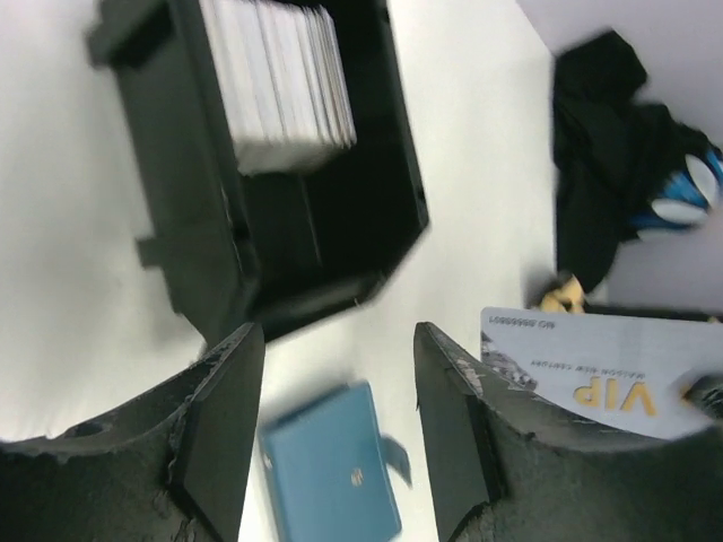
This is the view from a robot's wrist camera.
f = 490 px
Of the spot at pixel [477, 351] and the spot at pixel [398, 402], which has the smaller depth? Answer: the spot at pixel [398, 402]
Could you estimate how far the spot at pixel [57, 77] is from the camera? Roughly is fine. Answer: 197 millimeters
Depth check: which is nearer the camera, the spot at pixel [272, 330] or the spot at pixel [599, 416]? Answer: the spot at pixel [599, 416]
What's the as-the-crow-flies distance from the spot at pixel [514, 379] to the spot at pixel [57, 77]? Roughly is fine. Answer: 226 millimeters
